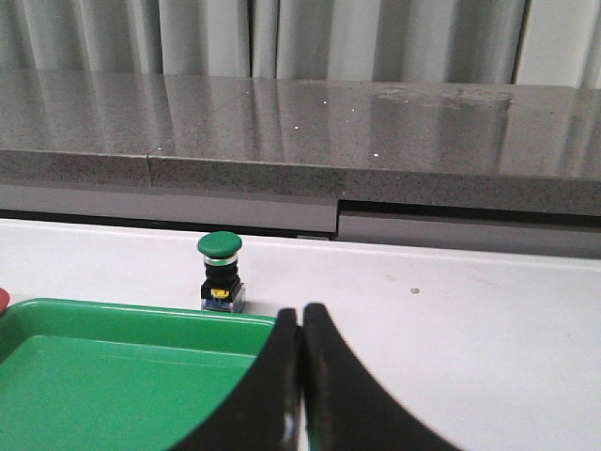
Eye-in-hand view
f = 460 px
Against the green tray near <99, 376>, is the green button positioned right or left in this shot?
Right

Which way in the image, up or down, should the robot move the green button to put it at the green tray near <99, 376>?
Down

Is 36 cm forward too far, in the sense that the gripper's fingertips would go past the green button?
Yes

